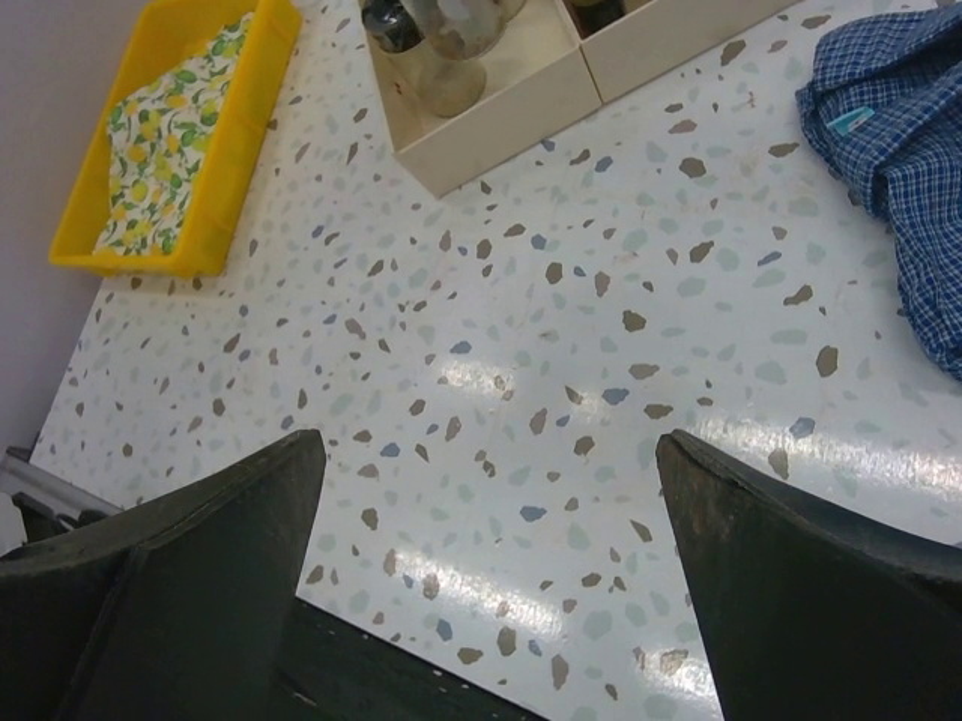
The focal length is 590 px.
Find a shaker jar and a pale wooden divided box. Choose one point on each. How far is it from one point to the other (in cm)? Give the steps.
Shaker jar: pixel (462, 29), depth ≈ 42.1 cm
Pale wooden divided box: pixel (549, 75), depth ≈ 44.7 cm
Offset across the image ≈ 6.8 cm
Depth offset = 44.7 - 42.1 = 2.6 cm
Straight-line distance = sqrt(offset across the image^2 + depth offset^2) = sqrt(6.8^2 + 2.6^2) = 7.3 cm
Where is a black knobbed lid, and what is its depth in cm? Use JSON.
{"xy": [396, 30], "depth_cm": 47.6}
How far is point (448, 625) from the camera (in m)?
0.429
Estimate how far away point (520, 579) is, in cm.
41.7
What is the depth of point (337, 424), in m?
0.523
